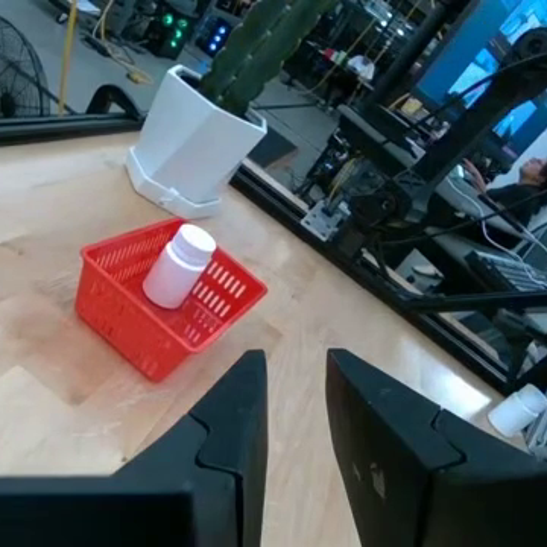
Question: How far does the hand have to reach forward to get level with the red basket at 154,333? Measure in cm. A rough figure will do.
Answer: I'd say 22 centimetres.

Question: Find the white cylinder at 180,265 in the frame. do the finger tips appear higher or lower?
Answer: The finger tips are lower in the frame.

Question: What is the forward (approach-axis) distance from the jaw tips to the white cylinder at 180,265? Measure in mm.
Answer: Something like 299 millimetres.

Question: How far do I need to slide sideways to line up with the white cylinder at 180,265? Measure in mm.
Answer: Just about 68 millimetres left.

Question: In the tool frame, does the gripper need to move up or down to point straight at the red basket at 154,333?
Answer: You'd move down.

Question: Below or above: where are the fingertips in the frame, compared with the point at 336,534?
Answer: The fingertips appear above the point at 336,534 in the frame.

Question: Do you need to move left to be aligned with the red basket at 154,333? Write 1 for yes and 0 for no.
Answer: 1

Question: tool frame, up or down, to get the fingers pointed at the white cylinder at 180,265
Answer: Go down.

